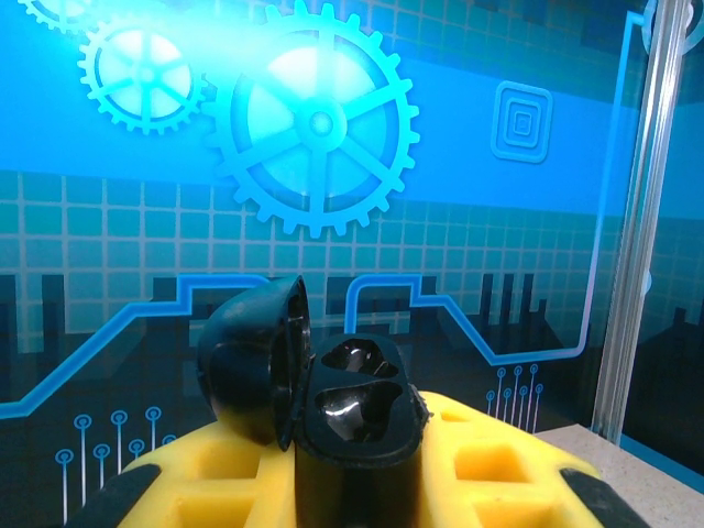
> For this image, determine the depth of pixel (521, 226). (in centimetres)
The z-distance from the camera to pixel (521, 226) is 70.0 centimetres.
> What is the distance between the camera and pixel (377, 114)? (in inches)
The range from the camera to pixel (377, 114) is 22.7 inches.
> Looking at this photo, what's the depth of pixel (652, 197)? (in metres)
In camera coordinates, pixel (652, 197) has a depth of 0.752 metres.
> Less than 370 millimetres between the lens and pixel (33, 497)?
No.
